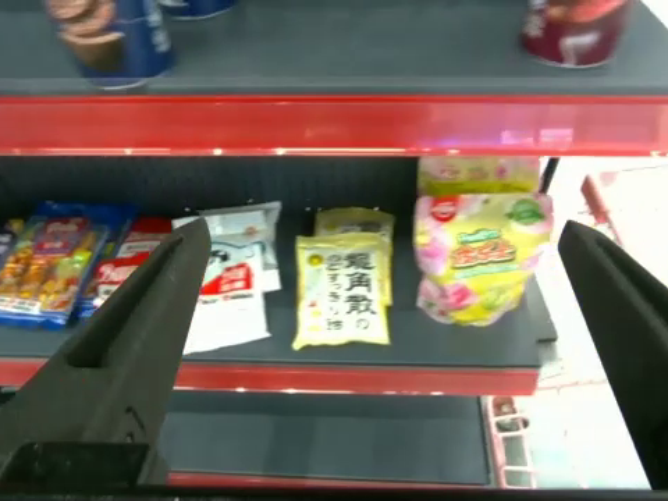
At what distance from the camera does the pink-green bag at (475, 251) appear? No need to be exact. Roughly 57 centimetres.
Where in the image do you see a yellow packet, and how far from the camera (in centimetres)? (343, 284), 67 centimetres
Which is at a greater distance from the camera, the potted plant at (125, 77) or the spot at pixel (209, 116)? There isn't a potted plant in this view.
